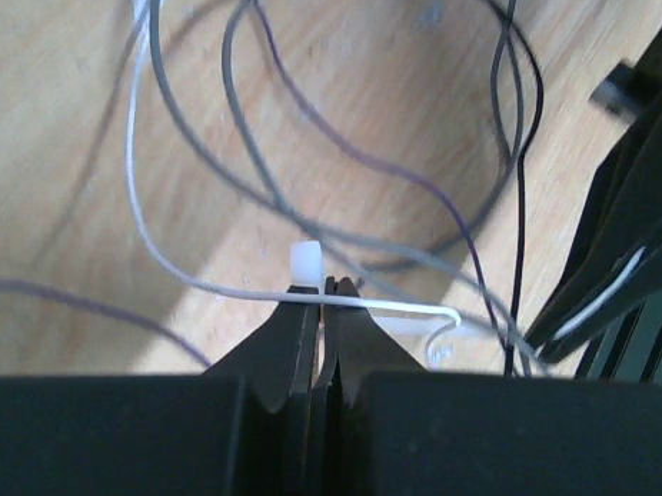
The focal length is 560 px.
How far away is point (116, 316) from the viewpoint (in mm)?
171

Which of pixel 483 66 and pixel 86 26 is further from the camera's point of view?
pixel 483 66

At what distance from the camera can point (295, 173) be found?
199 mm

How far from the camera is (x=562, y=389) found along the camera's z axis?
34 mm

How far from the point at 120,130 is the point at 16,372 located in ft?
0.252

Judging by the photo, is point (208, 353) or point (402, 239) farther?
point (402, 239)

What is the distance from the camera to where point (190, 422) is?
0.033 m

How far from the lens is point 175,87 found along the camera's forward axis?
0.178 metres

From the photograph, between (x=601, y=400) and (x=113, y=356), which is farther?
(x=113, y=356)

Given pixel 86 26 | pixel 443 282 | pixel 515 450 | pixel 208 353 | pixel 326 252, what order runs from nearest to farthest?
pixel 515 450 < pixel 86 26 < pixel 208 353 < pixel 326 252 < pixel 443 282

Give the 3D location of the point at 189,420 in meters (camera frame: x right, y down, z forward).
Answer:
(-0.008, 0.010, 0.033)

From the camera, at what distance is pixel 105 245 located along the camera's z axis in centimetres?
16.9

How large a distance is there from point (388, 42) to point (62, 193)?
133mm

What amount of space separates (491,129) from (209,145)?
0.418 feet

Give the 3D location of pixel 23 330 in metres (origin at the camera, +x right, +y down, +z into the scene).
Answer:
(-0.088, 0.024, 0.159)

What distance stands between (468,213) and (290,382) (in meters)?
0.177

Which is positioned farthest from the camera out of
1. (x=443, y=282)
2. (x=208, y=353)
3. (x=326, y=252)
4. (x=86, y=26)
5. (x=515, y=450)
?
(x=443, y=282)

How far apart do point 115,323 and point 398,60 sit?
5.64 inches

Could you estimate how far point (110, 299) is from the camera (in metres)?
0.170

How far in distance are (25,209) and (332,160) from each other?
0.338 ft

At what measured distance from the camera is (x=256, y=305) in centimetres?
19.4

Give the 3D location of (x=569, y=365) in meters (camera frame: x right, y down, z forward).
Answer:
(0.116, 0.057, 0.274)

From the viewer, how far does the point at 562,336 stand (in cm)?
18.5
